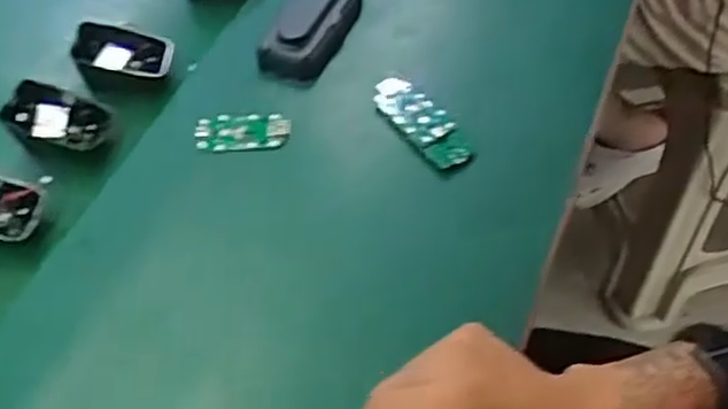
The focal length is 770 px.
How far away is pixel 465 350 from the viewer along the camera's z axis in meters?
0.400

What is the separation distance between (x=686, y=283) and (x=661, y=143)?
22.1 centimetres

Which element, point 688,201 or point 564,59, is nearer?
point 564,59

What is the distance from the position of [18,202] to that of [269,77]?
7.83 inches

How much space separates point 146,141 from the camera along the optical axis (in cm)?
54.4

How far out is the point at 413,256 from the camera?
2.139 ft

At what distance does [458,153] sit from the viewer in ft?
1.763

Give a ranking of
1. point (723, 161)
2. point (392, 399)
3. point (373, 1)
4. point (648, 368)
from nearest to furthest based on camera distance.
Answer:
point (392, 399), point (648, 368), point (373, 1), point (723, 161)

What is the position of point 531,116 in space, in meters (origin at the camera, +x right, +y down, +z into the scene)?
(0.172, -0.091, 0.794)

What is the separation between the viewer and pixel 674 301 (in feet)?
3.971

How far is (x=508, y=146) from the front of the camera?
0.796 metres

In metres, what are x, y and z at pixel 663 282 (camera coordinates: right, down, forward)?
(0.459, 0.119, 1.181)

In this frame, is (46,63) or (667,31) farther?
(46,63)

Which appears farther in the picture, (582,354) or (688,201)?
(688,201)

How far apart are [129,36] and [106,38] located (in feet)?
0.057

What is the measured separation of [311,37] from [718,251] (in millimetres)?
832

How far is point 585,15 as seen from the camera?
30.74 inches

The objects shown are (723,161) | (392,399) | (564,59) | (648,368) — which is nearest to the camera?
(392,399)

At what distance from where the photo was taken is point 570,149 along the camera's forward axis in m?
0.823

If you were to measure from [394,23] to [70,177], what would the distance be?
312mm

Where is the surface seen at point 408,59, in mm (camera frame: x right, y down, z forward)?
(41, -135, 713)

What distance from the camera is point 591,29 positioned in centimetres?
79.1

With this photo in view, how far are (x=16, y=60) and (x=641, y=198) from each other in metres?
0.907
